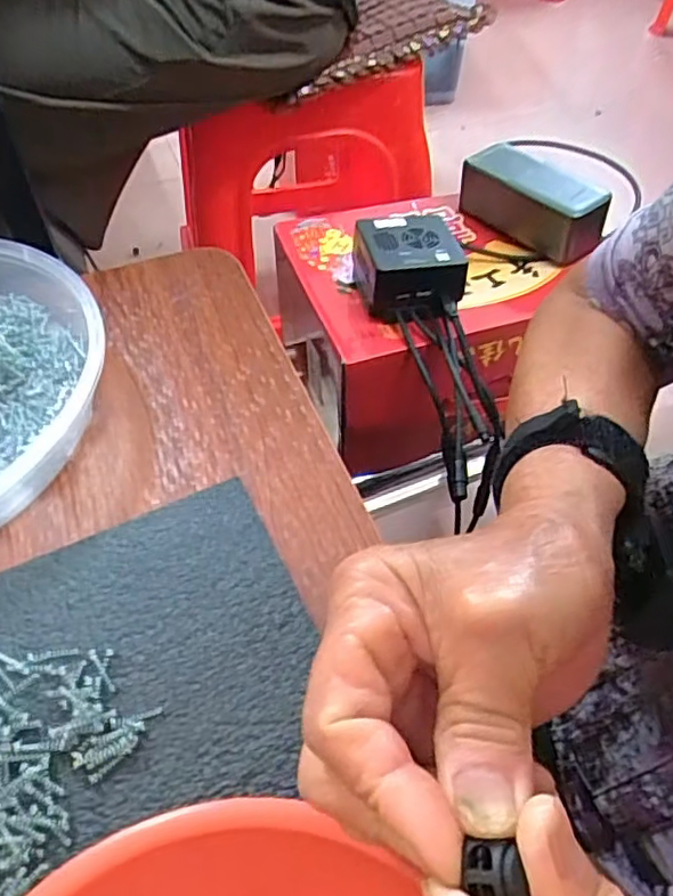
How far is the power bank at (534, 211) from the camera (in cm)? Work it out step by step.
Endpoints: (461, 169), (601, 238)
Real span ~ 14.0 cm
Span in the image = sqrt((601 - 461)**2 + (238 - 169)**2) = 156 px
Focal length ~ 690 px
Depth = focal length * real span / span in the image = 690 * 14.0 / 156 = 61.9 cm
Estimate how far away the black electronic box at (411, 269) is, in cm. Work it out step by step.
Endpoints: (353, 269), (467, 268)
Real span ~ 9.2 cm
Span in the image = sqrt((467 - 353)**2 + (269 - 268)**2) = 114 px
Depth = focal length * real span / span in the image = 690 * 9.2 / 114 = 55.7 cm
